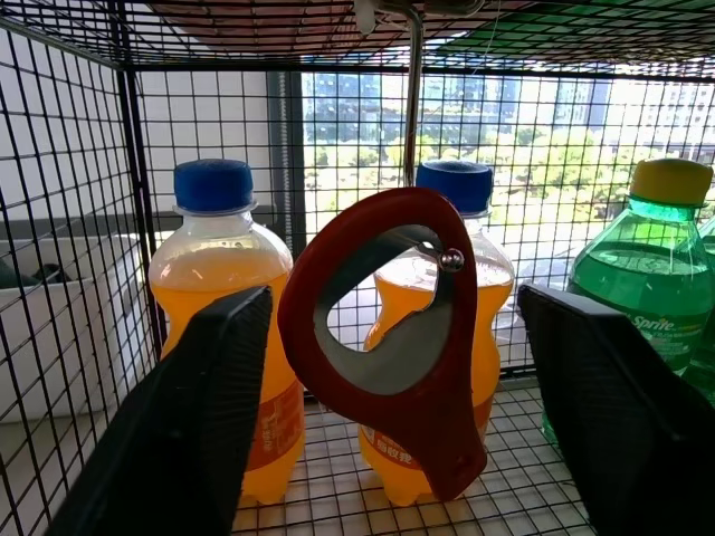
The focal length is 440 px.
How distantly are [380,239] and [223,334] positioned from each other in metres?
0.04

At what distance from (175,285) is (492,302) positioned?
0.13 metres

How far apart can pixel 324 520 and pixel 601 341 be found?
193 millimetres

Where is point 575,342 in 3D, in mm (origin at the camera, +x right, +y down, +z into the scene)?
(37, 12, 75)

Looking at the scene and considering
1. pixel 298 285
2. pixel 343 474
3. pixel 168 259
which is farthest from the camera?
pixel 343 474

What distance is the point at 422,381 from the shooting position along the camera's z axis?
0.10m

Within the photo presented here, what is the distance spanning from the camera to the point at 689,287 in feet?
0.68

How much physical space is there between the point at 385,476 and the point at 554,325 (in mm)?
176

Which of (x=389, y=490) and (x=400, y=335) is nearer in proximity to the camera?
(x=400, y=335)

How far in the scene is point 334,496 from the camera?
231 mm

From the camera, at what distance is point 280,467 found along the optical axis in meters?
0.21

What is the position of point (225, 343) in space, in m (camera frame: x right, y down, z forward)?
(-0.021, 0.012, 0.071)

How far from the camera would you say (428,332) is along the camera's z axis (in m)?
0.10

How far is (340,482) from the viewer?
24.0cm

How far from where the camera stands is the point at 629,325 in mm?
71

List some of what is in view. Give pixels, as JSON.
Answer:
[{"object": "red bottle opener", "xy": [385, 324]}]

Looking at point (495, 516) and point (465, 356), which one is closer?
point (465, 356)

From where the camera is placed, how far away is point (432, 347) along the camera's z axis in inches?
4.05
